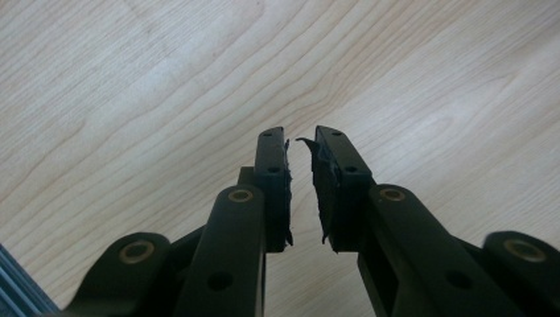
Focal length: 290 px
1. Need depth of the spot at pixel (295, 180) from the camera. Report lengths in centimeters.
18.1 centimeters
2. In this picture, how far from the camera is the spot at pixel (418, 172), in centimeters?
18.3 centimeters
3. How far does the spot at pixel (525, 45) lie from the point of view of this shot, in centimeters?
17.8 centimeters
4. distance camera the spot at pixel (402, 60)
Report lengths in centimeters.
17.6 centimeters
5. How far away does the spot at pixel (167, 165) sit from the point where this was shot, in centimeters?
17.7 centimeters
